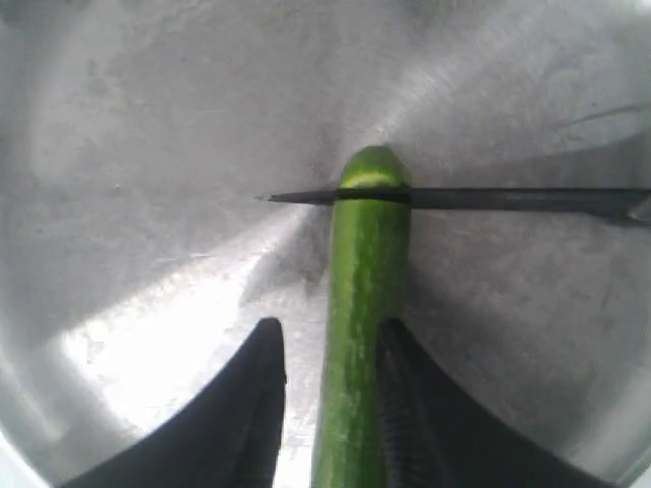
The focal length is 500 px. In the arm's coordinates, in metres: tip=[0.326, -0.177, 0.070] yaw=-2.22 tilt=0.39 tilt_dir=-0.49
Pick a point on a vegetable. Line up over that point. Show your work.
Vegetable: pixel (369, 234)
Where the gripper would land: (337, 323)
Gap right in the picture ≈ 0.010 m
Gap up in the picture ≈ 0.029 m
Picture right, in the arm's axes = (cos(yaw), sin(yaw)) = (cos(-2.22), sin(-2.22)) = (-0.605, -0.797)
Picture up, in the arm's axes = (-sin(yaw), cos(yaw)) = (0.797, -0.605)
Move = gap right × picture right + gap up × picture up = 0.010 × (-0.605, -0.797) + 0.029 × (0.797, -0.605) = (0.017, -0.026) m
Target = tip + move = (0.326, -0.177) + (0.017, -0.026) = (0.343, -0.203) m
Length of the move = √(0.017² + (-0.026)²) = 0.031 m
Lined up to begin with (within 0.02 m)? 0.031 ≥ 0.02, so no
